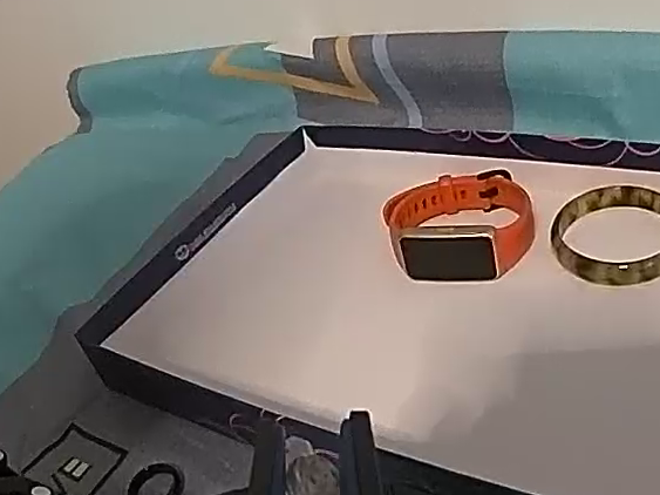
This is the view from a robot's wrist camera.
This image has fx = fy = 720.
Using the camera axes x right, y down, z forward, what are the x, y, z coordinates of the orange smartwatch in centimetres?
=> (6.0, -0.4, 29.9)
